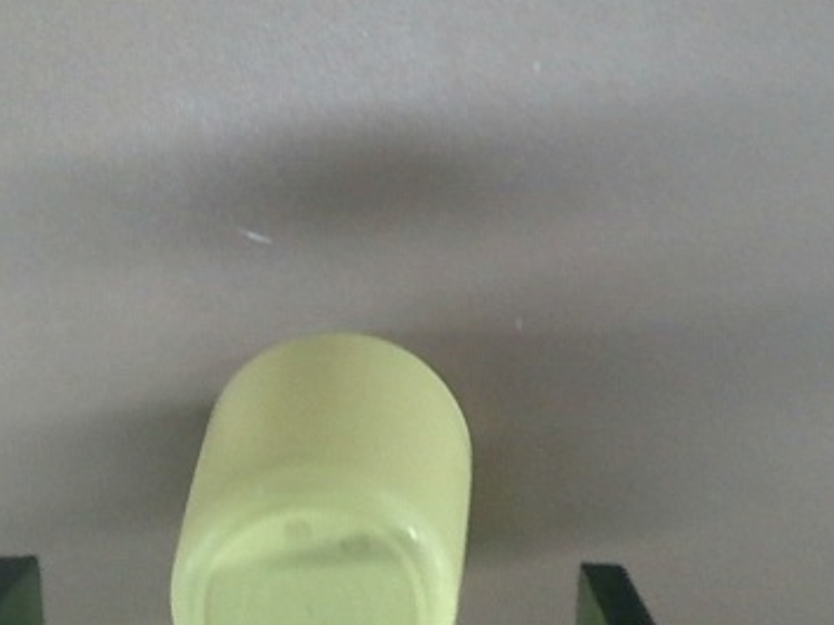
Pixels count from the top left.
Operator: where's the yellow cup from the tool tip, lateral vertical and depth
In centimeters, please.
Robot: 0.0 cm right, then 0.6 cm up, then 0.7 cm forward.
